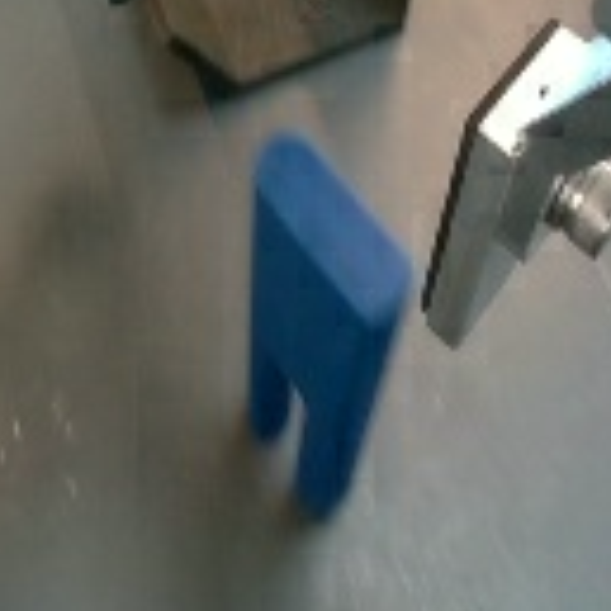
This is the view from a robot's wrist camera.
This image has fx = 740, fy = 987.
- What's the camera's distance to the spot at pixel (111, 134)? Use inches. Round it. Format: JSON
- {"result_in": 11}
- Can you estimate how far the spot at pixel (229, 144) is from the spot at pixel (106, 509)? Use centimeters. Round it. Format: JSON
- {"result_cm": 11}
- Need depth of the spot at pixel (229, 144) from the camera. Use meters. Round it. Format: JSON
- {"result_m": 0.29}
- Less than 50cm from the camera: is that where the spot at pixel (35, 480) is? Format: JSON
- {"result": true}
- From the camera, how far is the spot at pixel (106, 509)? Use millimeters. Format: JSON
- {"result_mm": 229}
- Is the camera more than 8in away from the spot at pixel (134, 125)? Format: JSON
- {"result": true}
